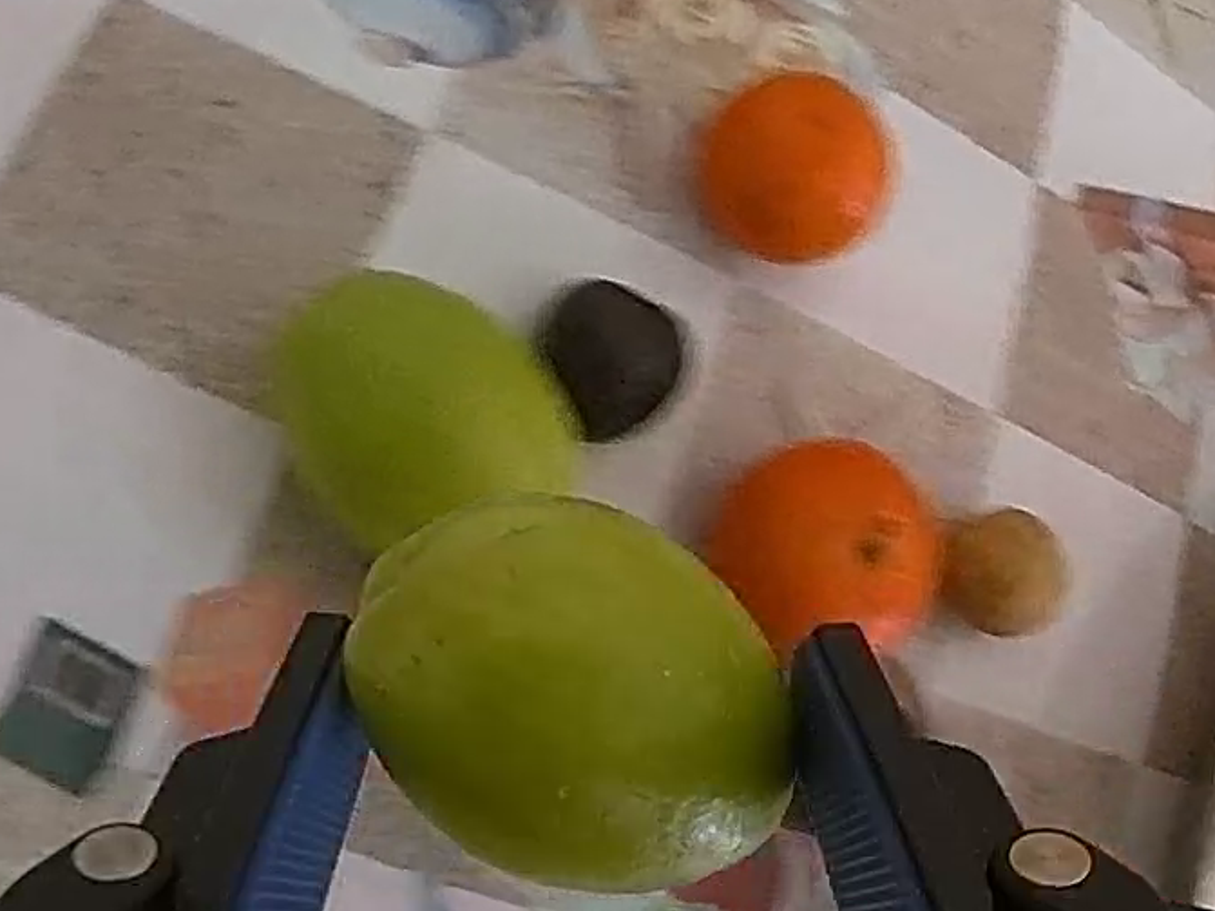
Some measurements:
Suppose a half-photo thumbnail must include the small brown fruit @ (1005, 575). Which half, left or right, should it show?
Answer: Right.
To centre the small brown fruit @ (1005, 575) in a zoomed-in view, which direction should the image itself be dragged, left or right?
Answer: Left.
